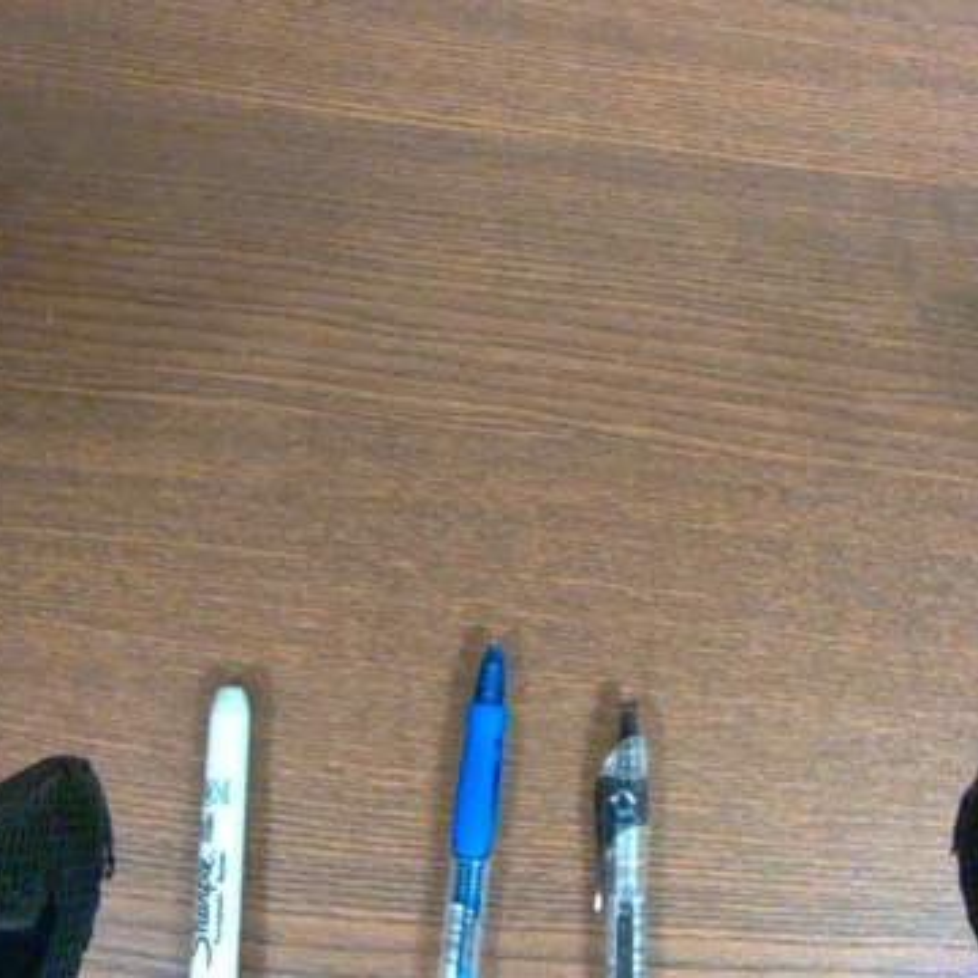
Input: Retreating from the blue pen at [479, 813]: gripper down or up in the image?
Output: up
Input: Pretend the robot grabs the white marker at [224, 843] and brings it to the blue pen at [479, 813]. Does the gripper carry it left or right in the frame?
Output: right
